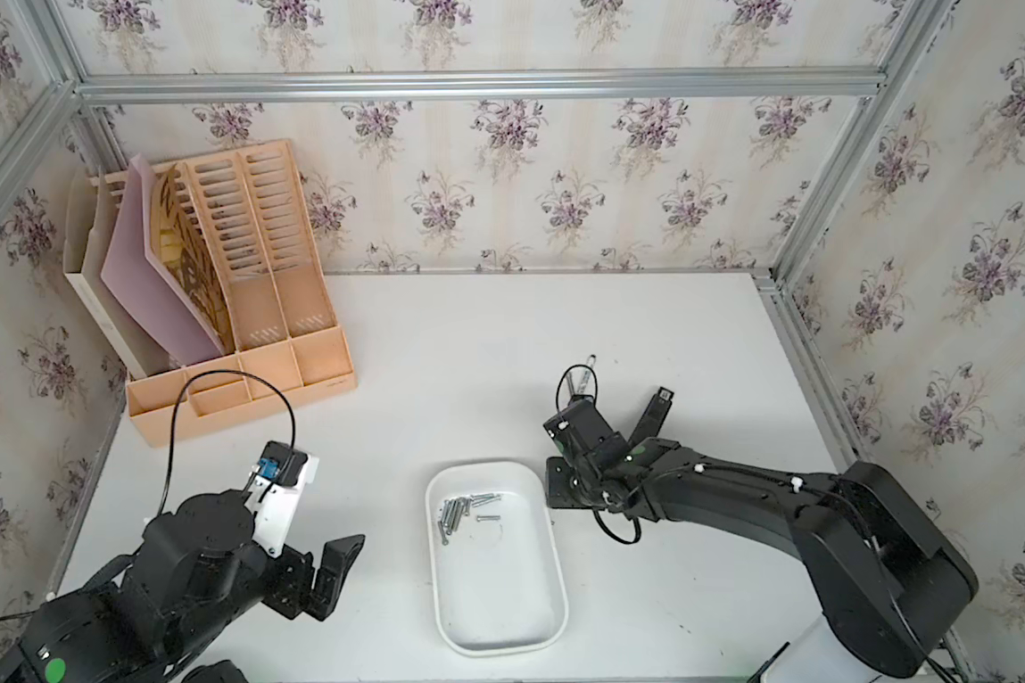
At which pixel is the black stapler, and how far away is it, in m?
(661, 402), 1.012 m
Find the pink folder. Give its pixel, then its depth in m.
(125, 263), 0.839 m
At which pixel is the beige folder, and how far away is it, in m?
(93, 203), 0.886 m
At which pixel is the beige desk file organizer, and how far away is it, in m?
(239, 226), 1.112 m
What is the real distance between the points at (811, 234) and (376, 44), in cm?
83.0
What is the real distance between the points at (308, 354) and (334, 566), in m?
0.514
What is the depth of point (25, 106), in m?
0.877
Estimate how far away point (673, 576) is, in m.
0.872
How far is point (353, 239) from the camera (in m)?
1.218
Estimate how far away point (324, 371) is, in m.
1.052
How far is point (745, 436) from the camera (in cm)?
103.0
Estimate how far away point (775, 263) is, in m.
1.262
